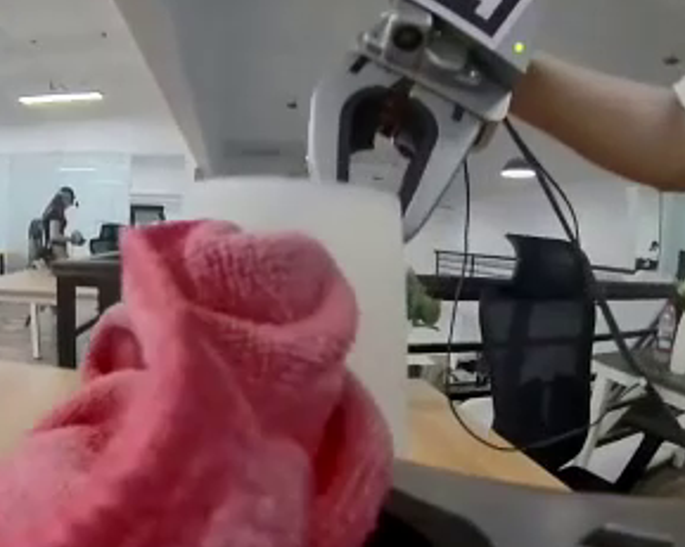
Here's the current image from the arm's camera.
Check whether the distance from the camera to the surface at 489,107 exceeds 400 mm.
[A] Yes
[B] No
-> B
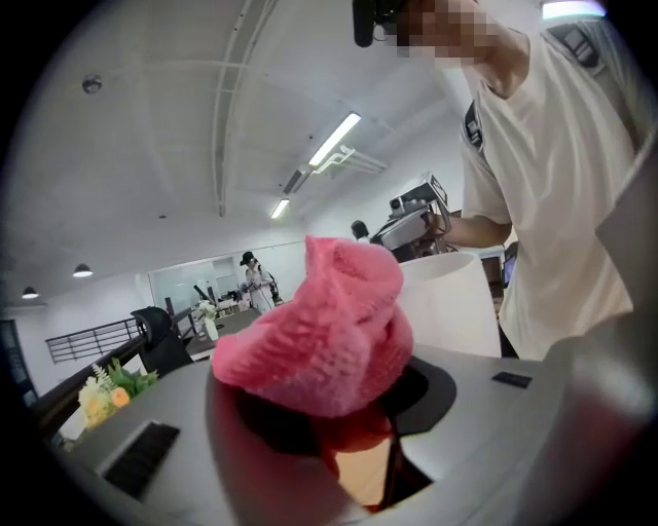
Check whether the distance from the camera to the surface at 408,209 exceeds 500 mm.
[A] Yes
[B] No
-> B
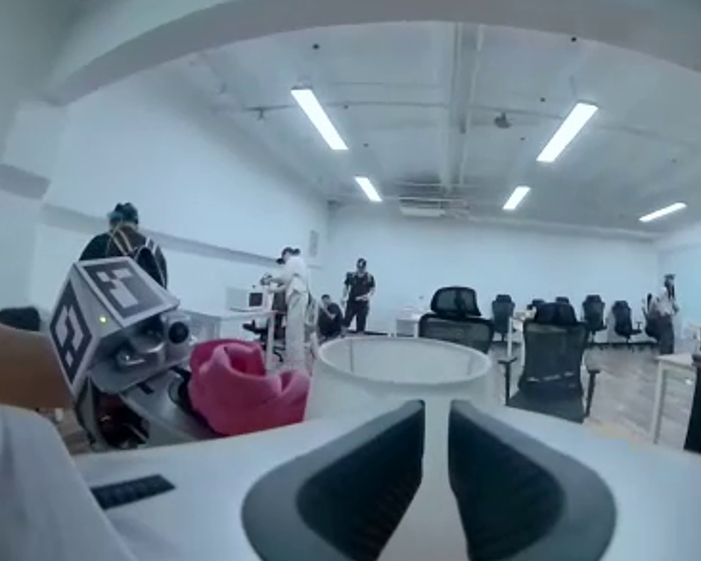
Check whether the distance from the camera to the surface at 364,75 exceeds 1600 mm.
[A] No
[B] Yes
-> B
